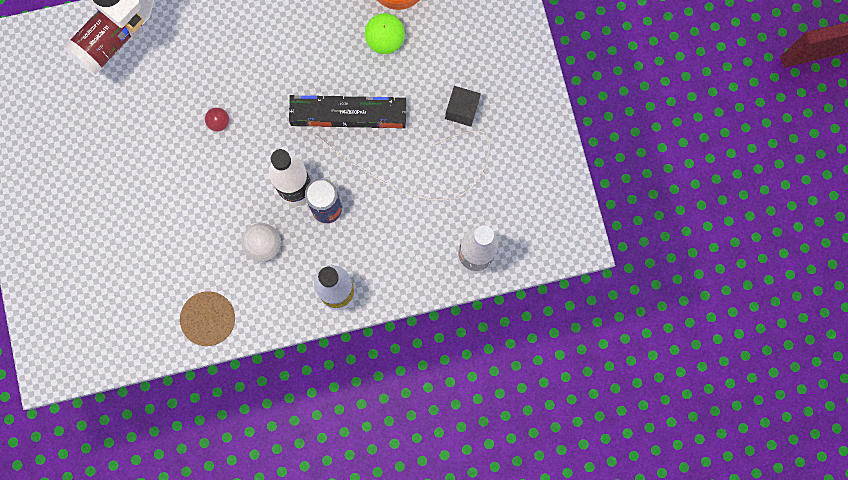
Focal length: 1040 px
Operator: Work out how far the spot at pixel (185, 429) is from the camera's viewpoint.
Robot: 8.8 ft
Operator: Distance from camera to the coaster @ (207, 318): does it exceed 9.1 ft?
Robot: no
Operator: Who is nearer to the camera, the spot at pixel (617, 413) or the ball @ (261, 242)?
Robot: the ball @ (261, 242)
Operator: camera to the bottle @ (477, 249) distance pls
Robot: 5.4 ft
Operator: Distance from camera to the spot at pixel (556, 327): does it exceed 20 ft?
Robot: no
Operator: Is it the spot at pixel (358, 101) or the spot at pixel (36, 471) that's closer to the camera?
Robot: the spot at pixel (358, 101)
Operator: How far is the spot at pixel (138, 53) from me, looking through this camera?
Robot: 6.1 ft
